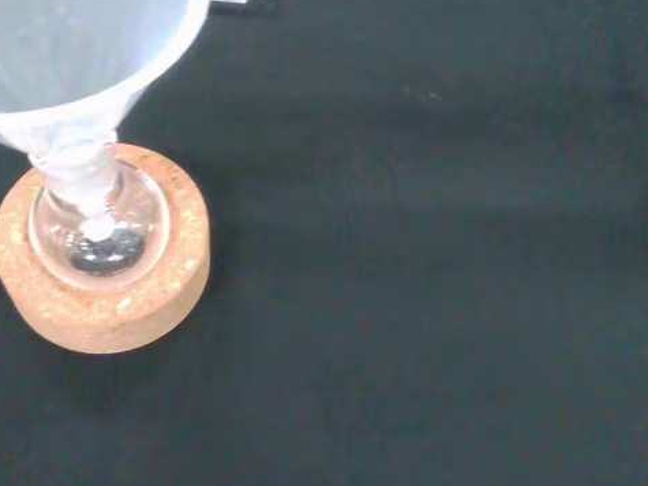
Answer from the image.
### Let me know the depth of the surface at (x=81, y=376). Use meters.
0.320 m.

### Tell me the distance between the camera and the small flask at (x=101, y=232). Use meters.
0.304 m.

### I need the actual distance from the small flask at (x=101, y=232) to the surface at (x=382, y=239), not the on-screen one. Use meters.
0.120 m.

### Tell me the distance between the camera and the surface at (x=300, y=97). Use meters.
0.390 m.

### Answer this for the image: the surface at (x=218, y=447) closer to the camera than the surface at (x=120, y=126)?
Yes.

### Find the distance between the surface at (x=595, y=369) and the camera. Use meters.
0.341 m.

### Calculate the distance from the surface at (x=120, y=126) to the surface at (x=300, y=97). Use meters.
0.084 m.

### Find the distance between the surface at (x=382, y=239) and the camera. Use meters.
0.359 m.

